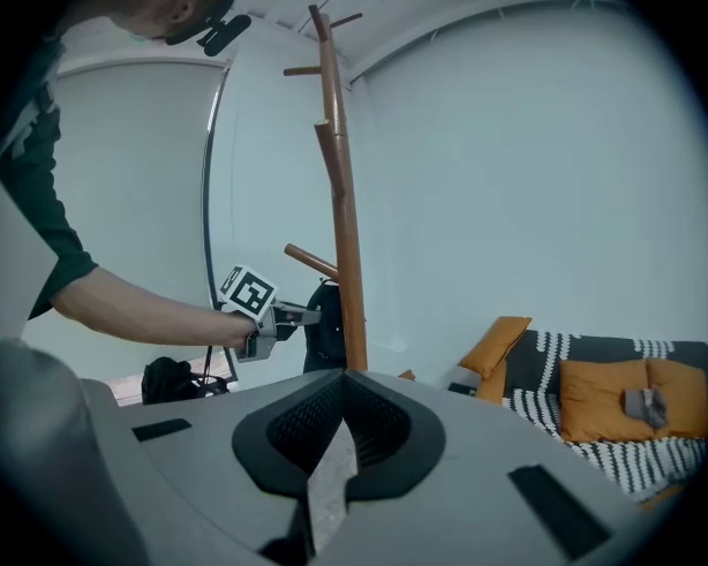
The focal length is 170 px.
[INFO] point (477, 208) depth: 0.752 metres
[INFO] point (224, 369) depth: 0.860 metres
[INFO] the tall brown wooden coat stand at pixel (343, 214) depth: 0.222 metres
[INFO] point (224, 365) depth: 0.860 metres
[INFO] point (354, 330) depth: 0.247 metres
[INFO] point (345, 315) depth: 0.247 metres
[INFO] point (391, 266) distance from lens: 1.150 metres
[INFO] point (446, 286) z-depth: 0.939 metres
